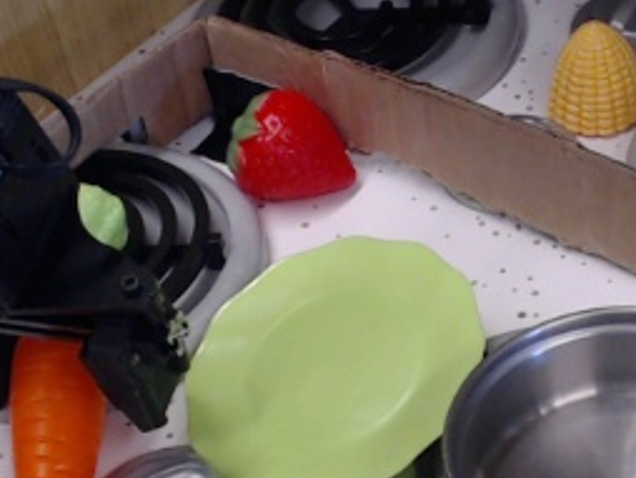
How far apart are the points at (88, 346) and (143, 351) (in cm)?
1.5
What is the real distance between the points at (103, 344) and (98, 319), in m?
0.007
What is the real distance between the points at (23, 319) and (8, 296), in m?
0.025
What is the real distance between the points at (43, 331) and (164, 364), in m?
0.037
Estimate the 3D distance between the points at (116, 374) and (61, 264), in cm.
3.4
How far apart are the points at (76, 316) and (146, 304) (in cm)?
3.5
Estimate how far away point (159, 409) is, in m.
0.447
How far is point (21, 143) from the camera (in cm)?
40.6
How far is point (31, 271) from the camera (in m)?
0.418
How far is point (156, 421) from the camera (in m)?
0.452
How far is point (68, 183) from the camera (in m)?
0.429
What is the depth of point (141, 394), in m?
0.434
